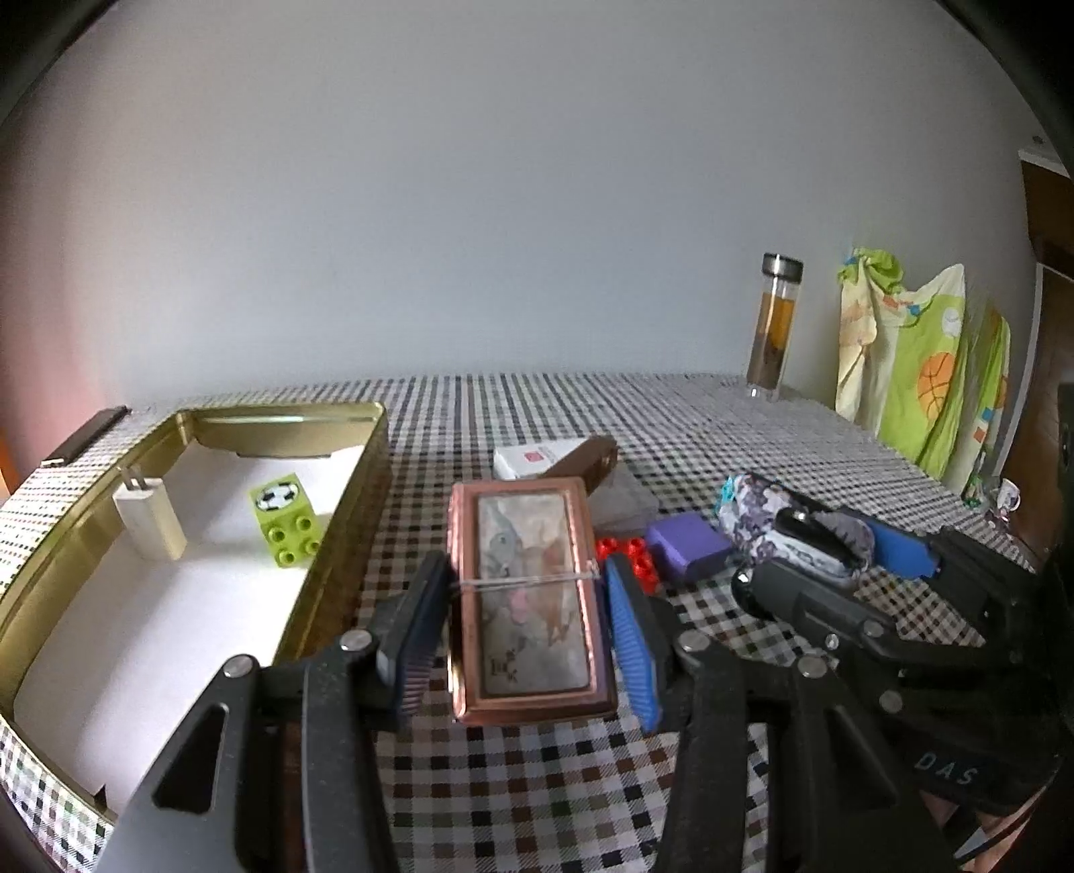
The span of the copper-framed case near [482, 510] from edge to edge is 40 mm.
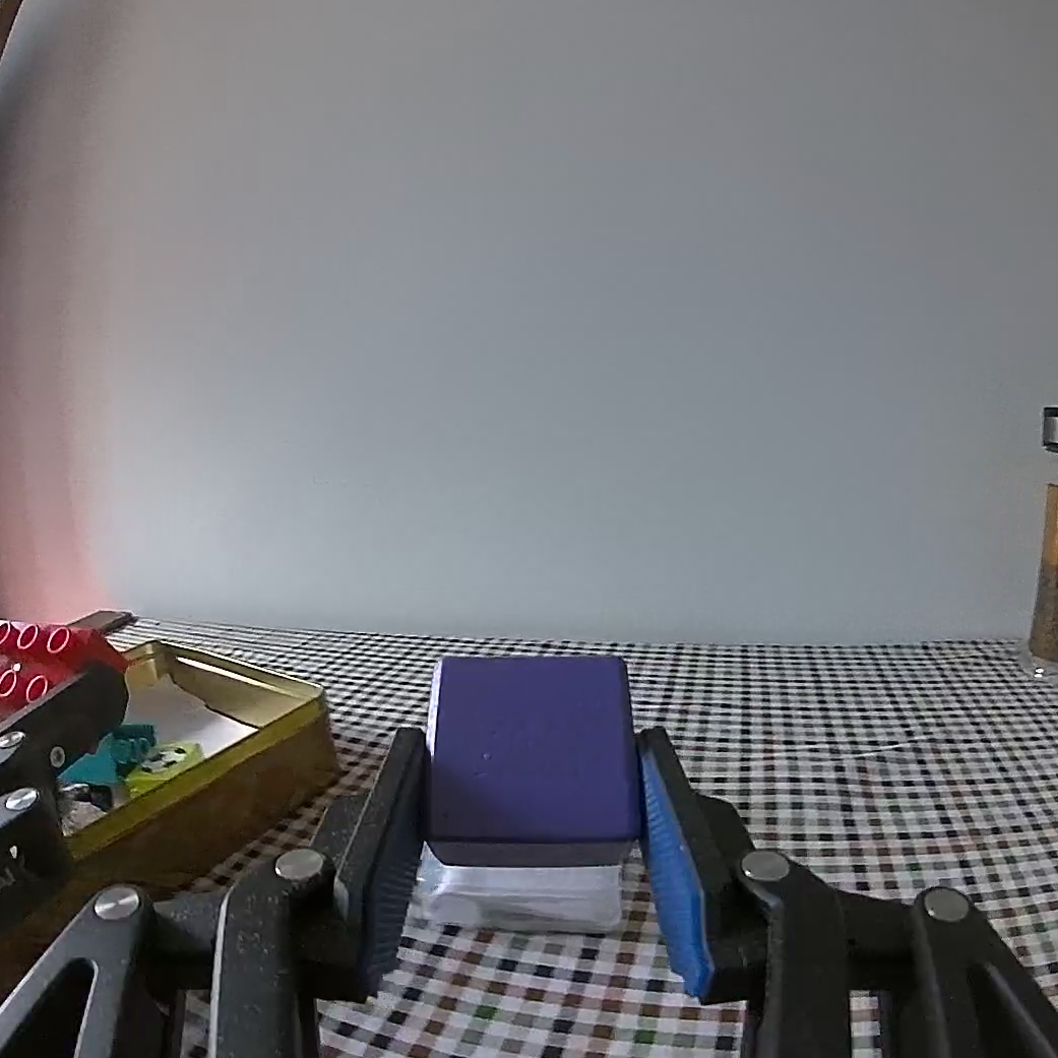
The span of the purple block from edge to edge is 36 mm.
